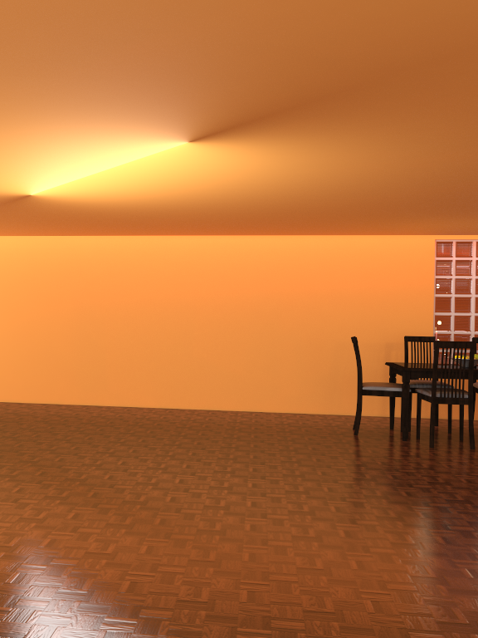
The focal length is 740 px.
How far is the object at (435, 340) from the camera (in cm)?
595.0
